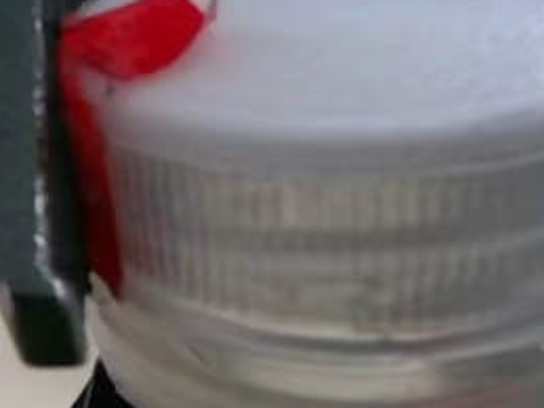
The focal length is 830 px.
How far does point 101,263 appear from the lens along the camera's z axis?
0.186 feet

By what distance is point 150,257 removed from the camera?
0.054 m

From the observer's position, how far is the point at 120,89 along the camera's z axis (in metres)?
0.053

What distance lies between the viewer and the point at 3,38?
5.6 cm

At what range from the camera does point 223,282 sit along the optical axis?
0.170ft
